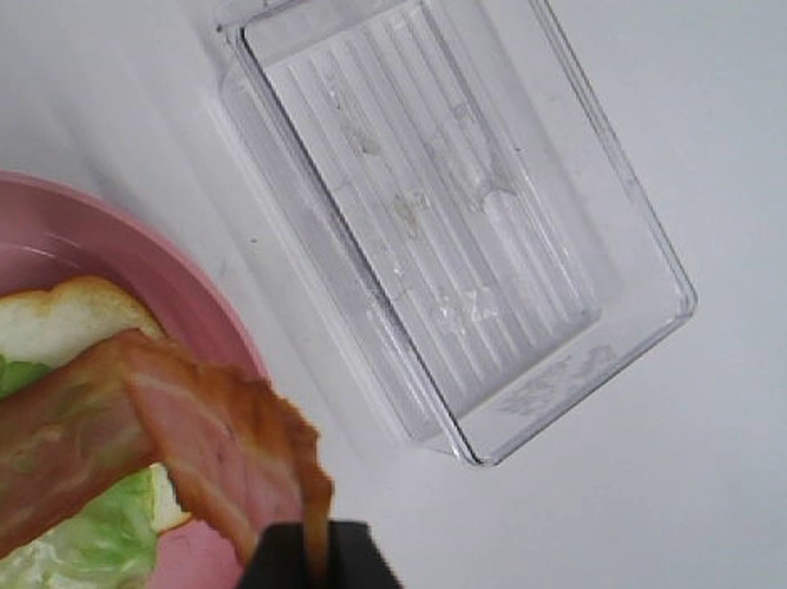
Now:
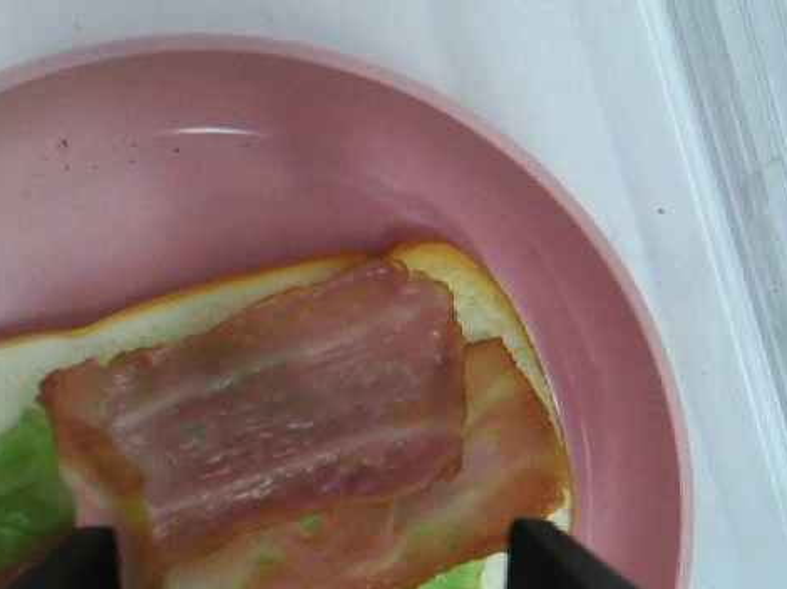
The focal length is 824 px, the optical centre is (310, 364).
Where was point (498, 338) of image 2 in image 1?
[136, 328]
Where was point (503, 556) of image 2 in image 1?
[161, 465]
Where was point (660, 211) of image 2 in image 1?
[253, 241]
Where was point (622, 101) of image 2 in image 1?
[212, 176]
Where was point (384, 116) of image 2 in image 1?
[34, 204]
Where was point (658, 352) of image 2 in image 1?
[239, 323]
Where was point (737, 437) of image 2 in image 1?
[338, 380]
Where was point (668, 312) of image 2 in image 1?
[273, 305]
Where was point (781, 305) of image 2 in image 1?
[347, 290]
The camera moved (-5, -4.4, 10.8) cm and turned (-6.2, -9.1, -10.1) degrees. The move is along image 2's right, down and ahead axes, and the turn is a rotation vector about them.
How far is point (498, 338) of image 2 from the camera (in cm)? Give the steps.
Same point in image 1: (136, 328)
Lens distortion: small
Corrected for the turn = (136, 328) rotated by (6.2, 9.1, 10.1) degrees = (284, 221)
Disparity in x = 284 - 498 = -214 px
Pixels from centre = 284 - 310 = -26 px
Depth = (focal length * move right - pixels from centre * move ahead) / disparity = (824 * (-5) - (-26) * 10.8) / (-214) = (-4120 - (-280.8)) / (-214) = -3839.2 / (-214) = 17.9 cm
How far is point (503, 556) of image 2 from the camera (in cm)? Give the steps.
Same point in image 1: (161, 465)
Lens distortion: small
Corrected for the turn = (161, 465) rotated by (6.2, 9.1, 10.1) degrees = (286, 359)
Disparity in x = 286 - 503 = -217 px
Pixels from centre = 286 - 310 = -24 px
Depth = (focal length * move right - pixels from centre * move ahead) / disparity = (824 * (-5) - (-24) * 10.8) / (-217) = (-4120 - (-259.2)) / (-217) = -3860.8 / (-217) = 17.8 cm
